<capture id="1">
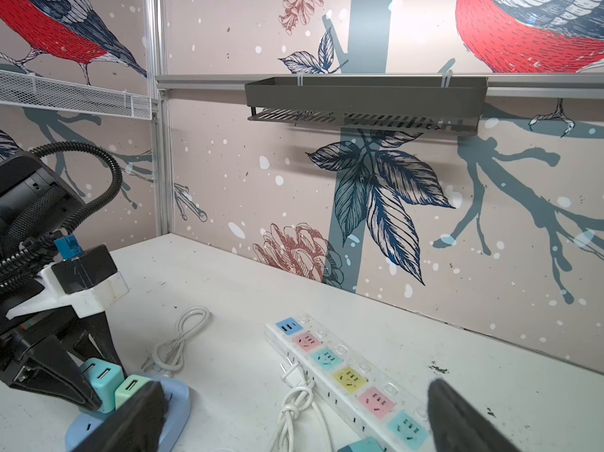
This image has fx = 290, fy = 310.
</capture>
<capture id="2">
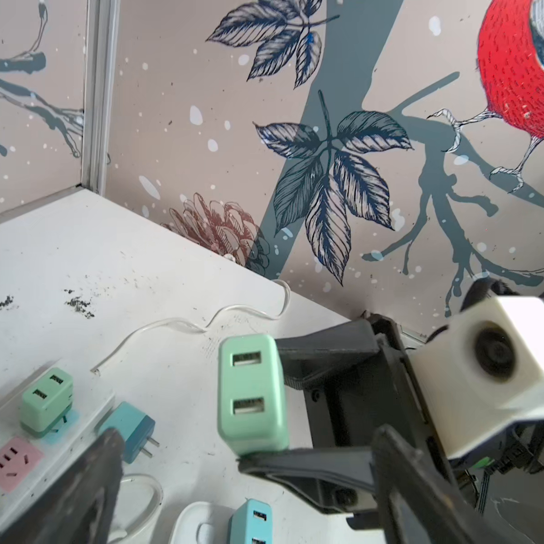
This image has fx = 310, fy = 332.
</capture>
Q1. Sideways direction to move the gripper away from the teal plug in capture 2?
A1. Right

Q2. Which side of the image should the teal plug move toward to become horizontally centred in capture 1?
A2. Right

